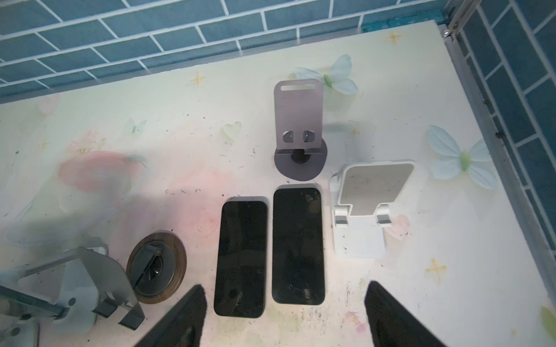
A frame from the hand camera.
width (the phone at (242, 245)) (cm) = 7.1
